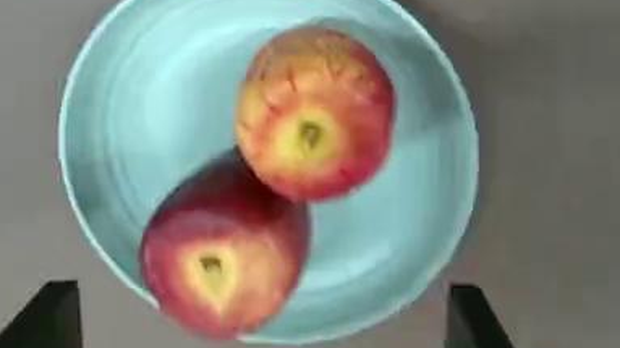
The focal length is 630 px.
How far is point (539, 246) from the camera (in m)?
0.33
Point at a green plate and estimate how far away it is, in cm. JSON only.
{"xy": [156, 76], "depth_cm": 30.9}
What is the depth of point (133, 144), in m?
0.32
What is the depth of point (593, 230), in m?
0.32
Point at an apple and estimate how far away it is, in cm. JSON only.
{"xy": [318, 93], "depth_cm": 24.4}
